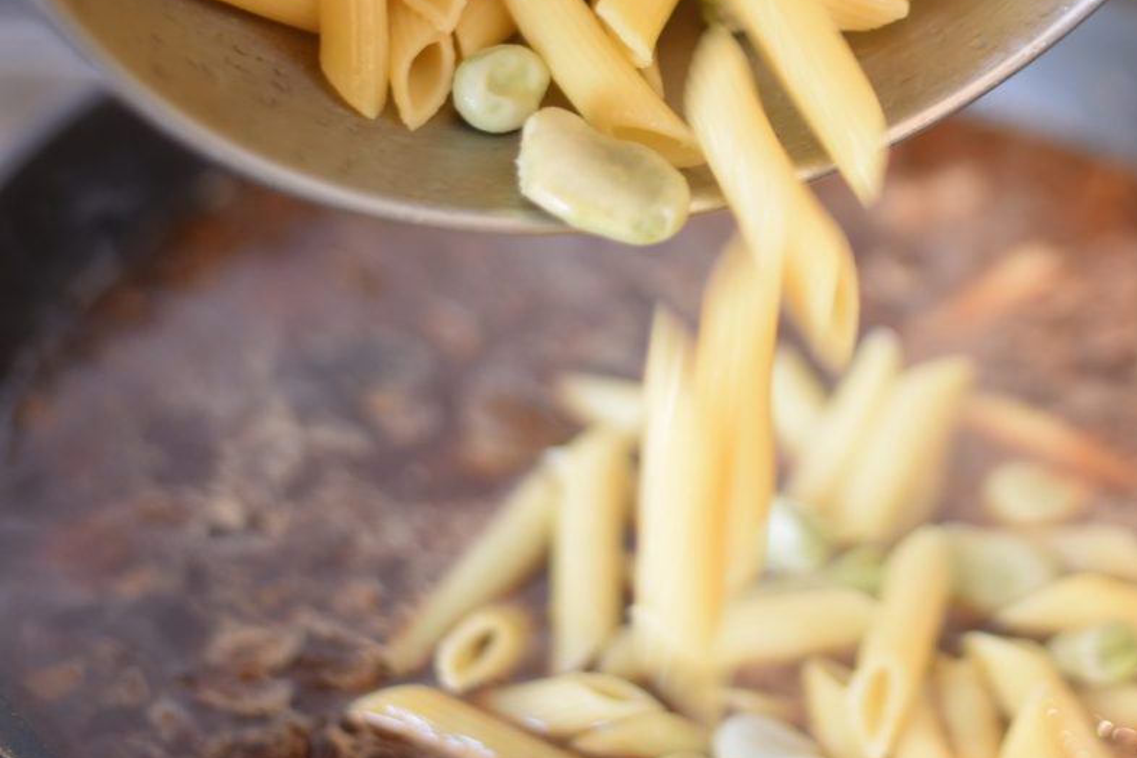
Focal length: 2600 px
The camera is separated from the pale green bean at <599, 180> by 36 centimeters.
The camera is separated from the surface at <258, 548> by 46 centimeters.
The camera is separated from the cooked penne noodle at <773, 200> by 38 centimeters.
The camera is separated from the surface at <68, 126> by 50 centimeters.
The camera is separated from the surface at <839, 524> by 46 centimeters.
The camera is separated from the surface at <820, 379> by 50 centimeters.
